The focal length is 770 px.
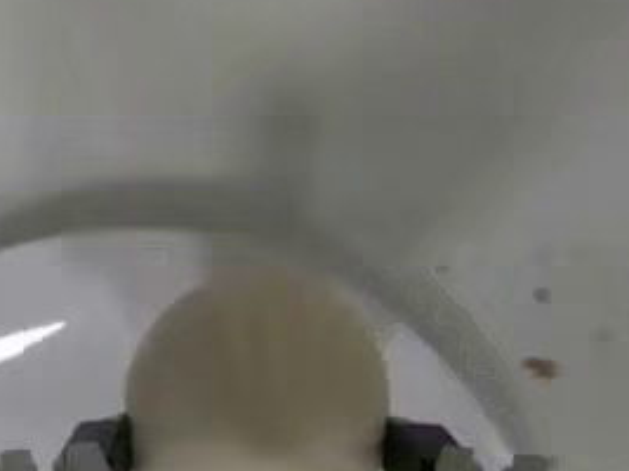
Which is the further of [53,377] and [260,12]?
[260,12]

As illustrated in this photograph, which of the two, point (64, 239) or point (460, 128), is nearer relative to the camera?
point (64, 239)

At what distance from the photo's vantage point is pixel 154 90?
1.112 feet

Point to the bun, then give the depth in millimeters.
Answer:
(257,392), 219 millimeters

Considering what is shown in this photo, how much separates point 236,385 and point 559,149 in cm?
22.8

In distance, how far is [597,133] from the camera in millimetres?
388

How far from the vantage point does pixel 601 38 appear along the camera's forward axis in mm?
394

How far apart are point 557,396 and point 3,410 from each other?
0.248 m

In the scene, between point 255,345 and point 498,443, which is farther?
point 498,443

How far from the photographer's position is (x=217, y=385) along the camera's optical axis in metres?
0.219

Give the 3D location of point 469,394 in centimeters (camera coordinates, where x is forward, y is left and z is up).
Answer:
(35.9, -6.9, -7.2)

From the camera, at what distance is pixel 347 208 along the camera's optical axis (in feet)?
1.162

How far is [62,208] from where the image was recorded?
1.062ft

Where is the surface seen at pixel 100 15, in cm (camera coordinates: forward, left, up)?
(33.7, 9.6, 9.8)

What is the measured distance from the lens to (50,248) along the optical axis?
12.41 inches

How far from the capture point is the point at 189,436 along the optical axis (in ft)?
0.700

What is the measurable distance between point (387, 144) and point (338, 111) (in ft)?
0.090

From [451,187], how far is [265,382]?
0.177 m
